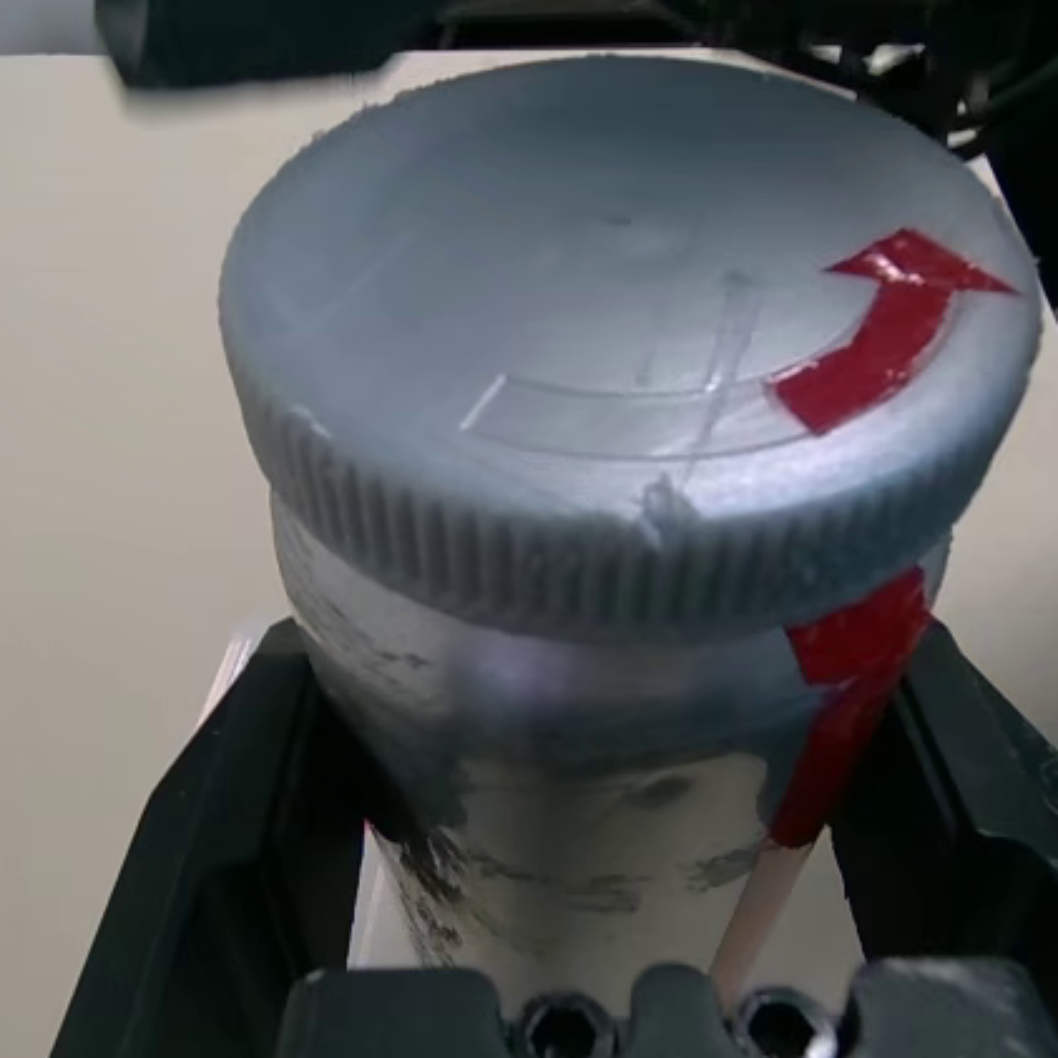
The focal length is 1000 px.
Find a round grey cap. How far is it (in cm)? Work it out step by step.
Pixel: (614, 345)
Endpoints: (227, 346), (1034, 346)
Size in pixels = 1034 - 227 = 807 px
True size ≈ 5.6 cm
Depth = focal length · true size / size in pixels = 1000 · 5.6 / 807 = 6.9 cm
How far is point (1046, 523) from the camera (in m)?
0.35
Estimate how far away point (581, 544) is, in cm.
6.2
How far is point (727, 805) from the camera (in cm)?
8.4
